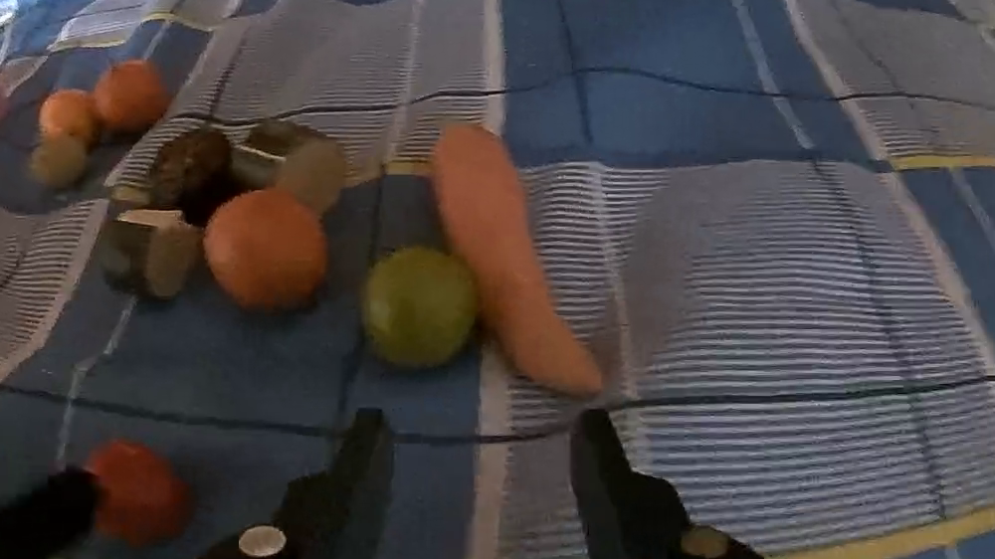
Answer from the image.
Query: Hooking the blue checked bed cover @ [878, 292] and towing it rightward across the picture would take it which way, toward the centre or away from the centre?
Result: away from the centre
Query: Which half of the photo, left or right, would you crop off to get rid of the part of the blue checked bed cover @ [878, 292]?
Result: right
